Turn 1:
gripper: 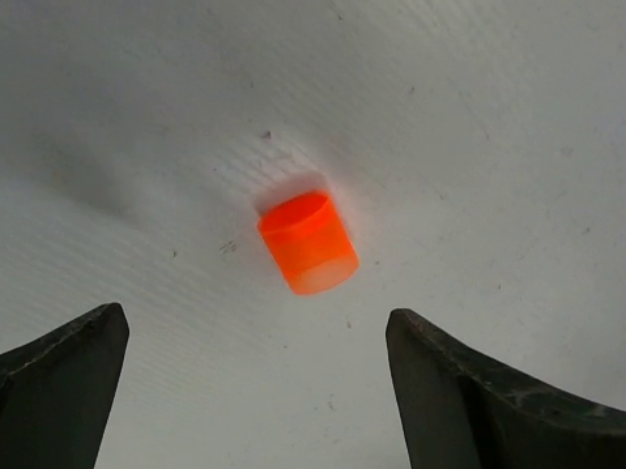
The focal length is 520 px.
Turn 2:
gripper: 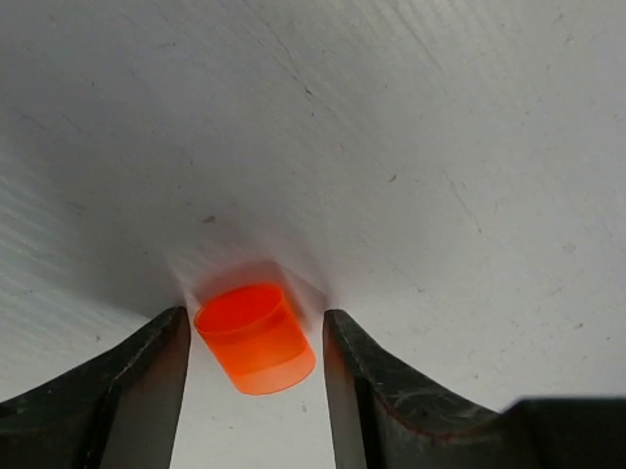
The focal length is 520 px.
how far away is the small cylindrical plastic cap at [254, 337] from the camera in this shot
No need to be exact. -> I'd estimate 14 cm.
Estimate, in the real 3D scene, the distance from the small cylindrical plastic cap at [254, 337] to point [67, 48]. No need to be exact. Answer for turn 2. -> Around 8 cm, point to point.
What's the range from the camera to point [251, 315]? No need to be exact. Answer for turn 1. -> The depth is 21 cm.
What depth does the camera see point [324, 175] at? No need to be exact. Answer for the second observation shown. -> Approximately 13 cm.
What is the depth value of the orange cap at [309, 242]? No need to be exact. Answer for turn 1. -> About 17 cm from the camera.
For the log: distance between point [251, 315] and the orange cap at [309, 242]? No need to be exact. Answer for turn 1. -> Close to 6 cm.
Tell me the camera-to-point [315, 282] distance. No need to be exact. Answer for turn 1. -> Depth: 18 cm.
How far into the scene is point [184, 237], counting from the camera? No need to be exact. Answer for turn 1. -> Maybe 18 cm.
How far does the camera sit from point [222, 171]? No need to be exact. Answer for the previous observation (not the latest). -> Roughly 17 cm.
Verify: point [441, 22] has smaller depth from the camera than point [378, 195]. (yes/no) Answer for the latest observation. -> Yes
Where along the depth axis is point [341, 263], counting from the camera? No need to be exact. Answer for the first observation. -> Its depth is about 18 cm.
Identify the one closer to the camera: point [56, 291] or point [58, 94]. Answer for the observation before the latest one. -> That's point [58, 94].
